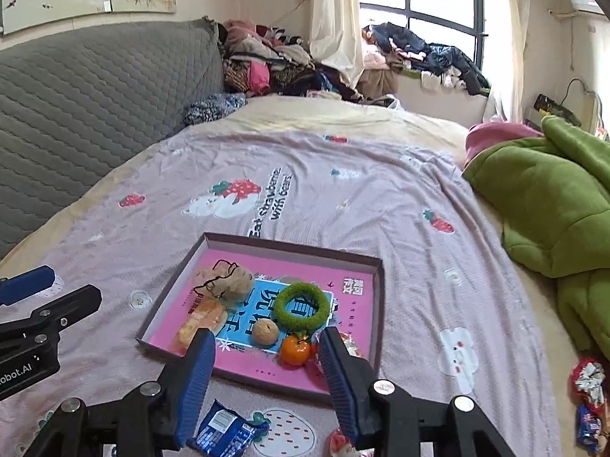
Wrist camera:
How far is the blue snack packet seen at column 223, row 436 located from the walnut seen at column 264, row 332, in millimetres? The real-world distance between the blue snack packet and the walnut is approximately 136 mm.
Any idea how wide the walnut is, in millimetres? Measured across, the walnut comes to 35 mm.
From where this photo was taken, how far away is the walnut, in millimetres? The distance from the camera to the walnut is 333 mm.
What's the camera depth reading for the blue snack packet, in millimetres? In this image, the depth of the blue snack packet is roughly 238 mm.
